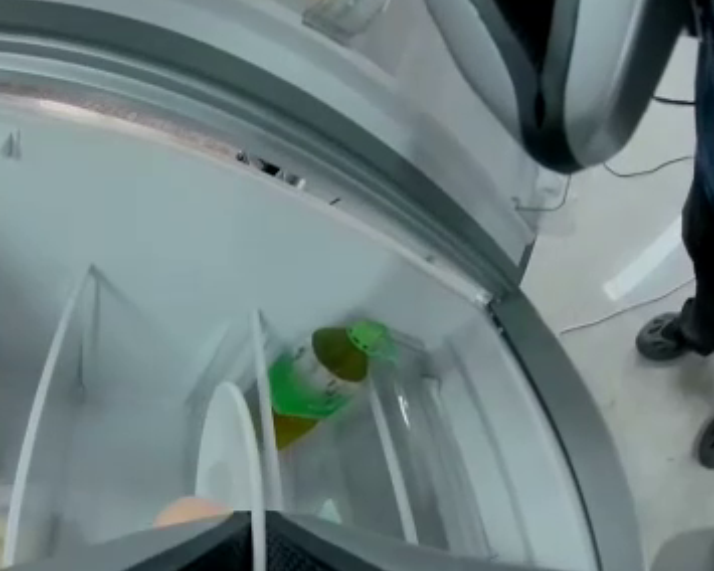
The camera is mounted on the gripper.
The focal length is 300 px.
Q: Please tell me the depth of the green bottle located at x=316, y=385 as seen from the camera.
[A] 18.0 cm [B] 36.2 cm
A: B
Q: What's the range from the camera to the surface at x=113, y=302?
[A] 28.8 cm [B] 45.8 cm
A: A
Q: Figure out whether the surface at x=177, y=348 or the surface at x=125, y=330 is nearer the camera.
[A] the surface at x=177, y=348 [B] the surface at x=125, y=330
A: B
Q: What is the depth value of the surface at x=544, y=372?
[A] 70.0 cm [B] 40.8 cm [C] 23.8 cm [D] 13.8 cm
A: B
